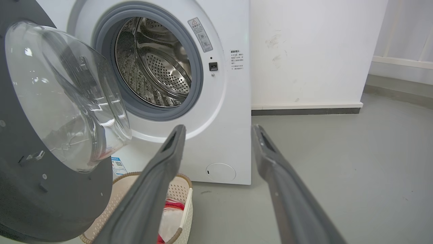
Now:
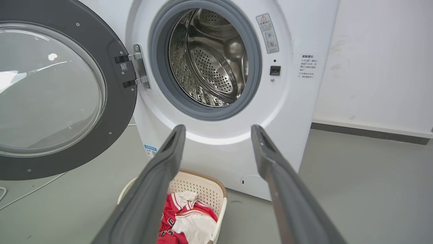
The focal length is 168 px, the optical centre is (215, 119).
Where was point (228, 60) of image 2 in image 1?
[179, 62]
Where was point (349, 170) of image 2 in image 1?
[300, 145]
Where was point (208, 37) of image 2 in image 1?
[157, 42]
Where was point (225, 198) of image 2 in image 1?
[190, 189]
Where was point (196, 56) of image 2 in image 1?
[149, 62]
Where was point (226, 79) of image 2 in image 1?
[182, 80]
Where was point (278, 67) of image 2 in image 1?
[215, 63]
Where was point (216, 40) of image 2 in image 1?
[165, 44]
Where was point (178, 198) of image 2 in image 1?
hidden
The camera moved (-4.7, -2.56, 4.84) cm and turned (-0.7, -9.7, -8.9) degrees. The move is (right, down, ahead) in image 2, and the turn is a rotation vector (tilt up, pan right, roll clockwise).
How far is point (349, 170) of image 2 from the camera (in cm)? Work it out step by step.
Same point in image 1: (300, 145)
Lens distortion: too large to triangulate
Estimated depth ≈ 71.9 cm
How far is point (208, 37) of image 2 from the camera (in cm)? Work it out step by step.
Same point in image 1: (157, 42)
Lens distortion: small
With the camera's turn undone = (157, 42) rotated by (0.7, 9.7, 8.9) degrees = (199, 37)
Parallax in x = 199 - 208 = -9 px, too small to triangulate
Estimated depth ≈ 78.9 cm
